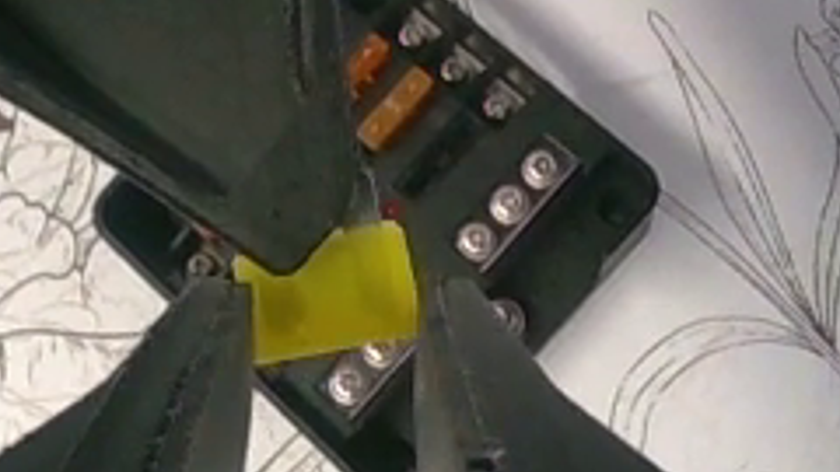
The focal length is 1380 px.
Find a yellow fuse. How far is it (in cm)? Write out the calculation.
Location: (348, 295)
Edge pixels: (319, 249), (340, 352)
Span in pixels = √((340 - 319)² + (352 - 249)²) = 105 px
True span ≈ 1.2 cm
Distance from the camera = focal length × true span / span in pixels = 1380 × 1.2 / 105 = 15.8 cm
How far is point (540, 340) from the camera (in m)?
0.290
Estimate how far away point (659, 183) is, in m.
0.277
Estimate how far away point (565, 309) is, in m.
0.288
